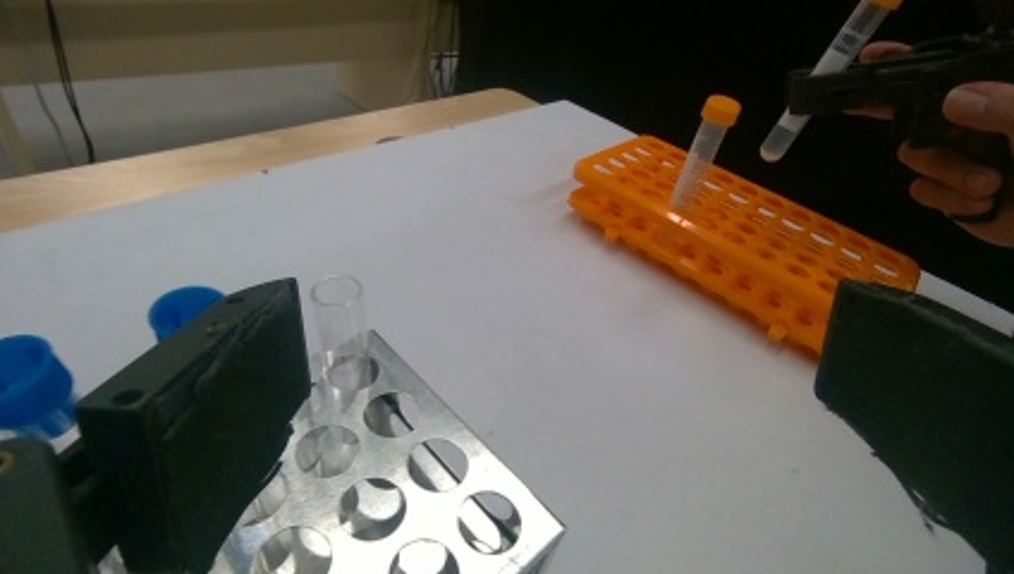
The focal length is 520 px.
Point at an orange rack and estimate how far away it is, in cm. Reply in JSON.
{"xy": [766, 254], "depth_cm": 35.7}
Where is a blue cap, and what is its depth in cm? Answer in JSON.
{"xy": [185, 302], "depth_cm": 10.8}
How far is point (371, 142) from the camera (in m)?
0.522
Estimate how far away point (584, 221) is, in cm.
43.7
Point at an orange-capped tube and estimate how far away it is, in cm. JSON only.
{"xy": [721, 113], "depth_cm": 32.0}
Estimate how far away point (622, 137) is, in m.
0.596
